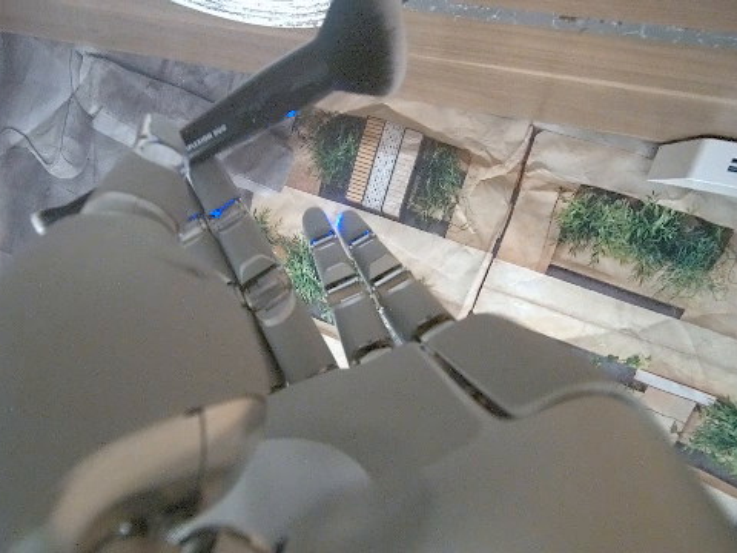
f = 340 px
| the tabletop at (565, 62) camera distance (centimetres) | 33.5 |
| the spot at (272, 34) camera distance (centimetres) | 36.8 |
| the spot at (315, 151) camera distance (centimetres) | 53.5 |
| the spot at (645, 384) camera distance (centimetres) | 60.5 |
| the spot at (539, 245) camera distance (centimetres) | 55.3 |
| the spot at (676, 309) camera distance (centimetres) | 58.4 |
